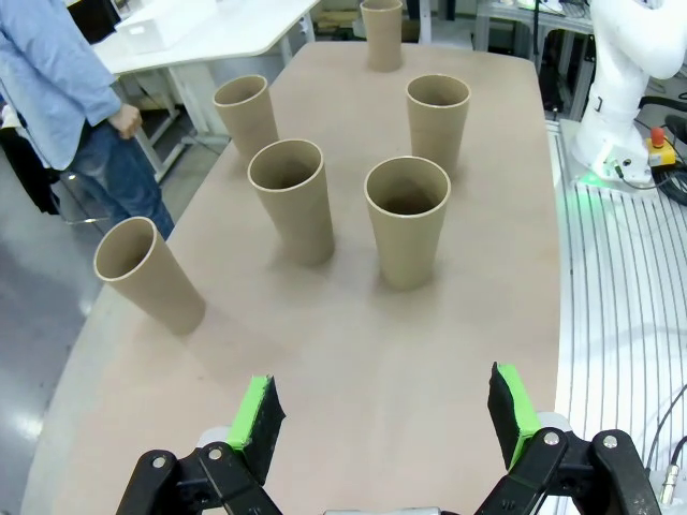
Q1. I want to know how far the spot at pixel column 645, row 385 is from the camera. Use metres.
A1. 0.487m or so.

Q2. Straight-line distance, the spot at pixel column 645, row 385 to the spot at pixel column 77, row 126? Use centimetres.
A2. 142.0cm or so.

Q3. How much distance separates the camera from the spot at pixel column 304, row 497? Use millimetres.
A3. The spot at pixel column 304, row 497 sits about 366mm away.

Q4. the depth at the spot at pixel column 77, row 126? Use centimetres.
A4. Maybe 84.6cm.

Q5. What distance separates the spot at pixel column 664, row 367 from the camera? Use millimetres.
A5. The camera is 494mm from the spot at pixel column 664, row 367.

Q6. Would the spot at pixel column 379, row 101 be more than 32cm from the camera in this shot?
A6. Yep.

